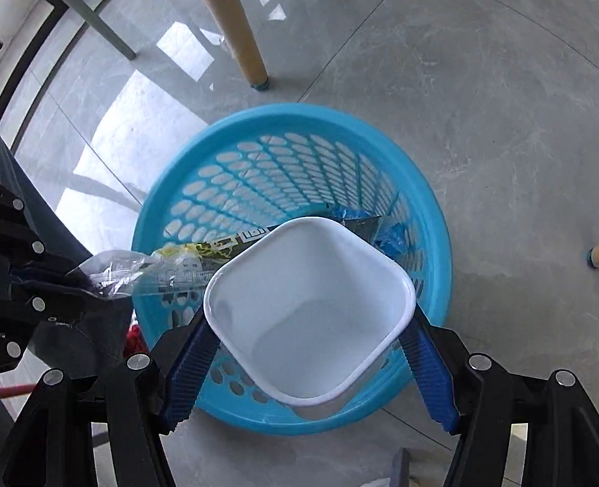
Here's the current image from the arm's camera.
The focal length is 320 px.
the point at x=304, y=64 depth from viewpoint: 52 cm
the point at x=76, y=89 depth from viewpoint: 73 cm
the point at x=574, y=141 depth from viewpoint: 38 cm
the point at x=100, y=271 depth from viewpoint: 14 cm
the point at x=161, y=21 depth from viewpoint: 65 cm
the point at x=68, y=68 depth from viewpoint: 77 cm
